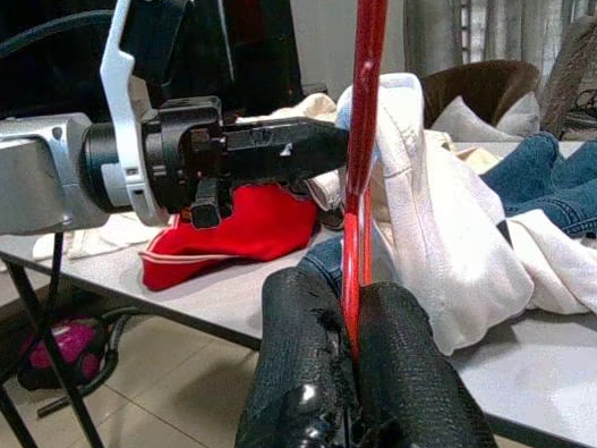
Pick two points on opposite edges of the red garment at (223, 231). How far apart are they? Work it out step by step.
Actual size ≈ 20.7 cm
Opposite edges: (140, 254), (315, 207)
Size in pixels = √((315 - 140)² + (254 - 207)²) = 181 px
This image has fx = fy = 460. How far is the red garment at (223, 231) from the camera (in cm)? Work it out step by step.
Distance = focal length · actual size / size in pixels = 460 · 20.7 / 181 = 52.6 cm
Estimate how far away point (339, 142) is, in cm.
25.5
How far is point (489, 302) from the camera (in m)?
0.283
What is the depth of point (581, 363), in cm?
28.7
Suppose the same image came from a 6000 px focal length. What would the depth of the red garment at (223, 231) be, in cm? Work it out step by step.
Distance = focal length · actual size / size in pixels = 6000 · 20.7 / 181 = 686.2 cm
